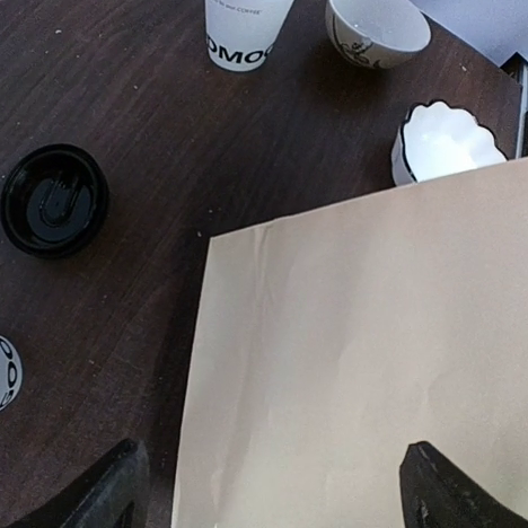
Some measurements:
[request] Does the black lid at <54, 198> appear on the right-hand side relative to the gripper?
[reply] No
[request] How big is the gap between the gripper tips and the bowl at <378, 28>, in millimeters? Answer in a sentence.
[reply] From the end effector fingertips to the bowl at <378, 28> it is 443 millimeters.
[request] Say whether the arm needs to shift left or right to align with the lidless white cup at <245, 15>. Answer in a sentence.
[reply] The side of the gripper that the lidless white cup at <245, 15> is on is the left.
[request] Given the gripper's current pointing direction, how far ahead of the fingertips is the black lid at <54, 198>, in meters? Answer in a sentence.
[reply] The black lid at <54, 198> lies ahead of the gripper tips, along the gripper axis, by 0.201 meters.
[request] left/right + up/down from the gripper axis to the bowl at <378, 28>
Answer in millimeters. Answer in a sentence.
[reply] It's 117 millimeters to the right and 187 millimeters up in the gripper's frame.
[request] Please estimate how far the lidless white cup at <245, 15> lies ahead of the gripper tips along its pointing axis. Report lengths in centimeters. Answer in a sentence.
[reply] The remaining forward travel before the fingers are even with the lidless white cup at <245, 15> is 25.8 centimeters.
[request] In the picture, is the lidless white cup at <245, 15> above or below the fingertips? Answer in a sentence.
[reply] The lidless white cup at <245, 15> appears above the fingertips in the picture.
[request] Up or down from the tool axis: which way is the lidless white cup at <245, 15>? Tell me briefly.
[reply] You'd move up.
